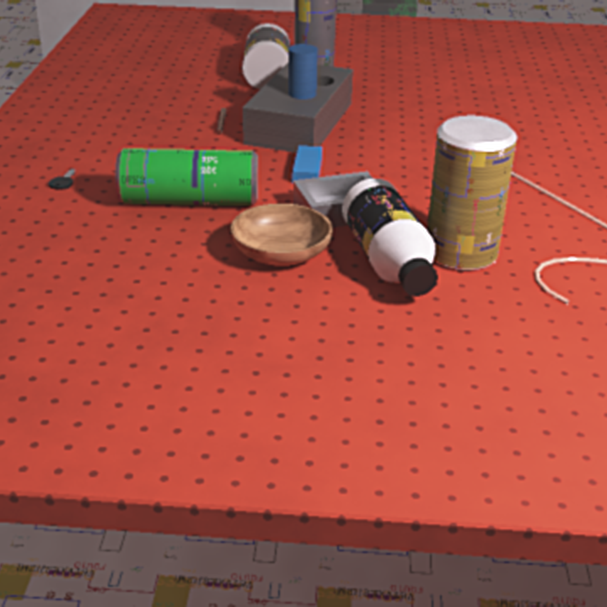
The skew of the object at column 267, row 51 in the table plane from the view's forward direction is 1 degree.
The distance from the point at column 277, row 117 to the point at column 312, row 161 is 7 cm.
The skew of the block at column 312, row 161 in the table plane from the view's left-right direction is 85 degrees.
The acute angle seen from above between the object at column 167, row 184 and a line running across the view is 0 degrees.
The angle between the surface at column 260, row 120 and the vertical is 0 degrees.
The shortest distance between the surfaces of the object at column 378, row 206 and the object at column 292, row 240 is 2 cm.
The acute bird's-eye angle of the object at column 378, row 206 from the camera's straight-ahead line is 15 degrees.
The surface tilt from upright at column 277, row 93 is 90 degrees.
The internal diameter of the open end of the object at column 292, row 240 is 8 cm.
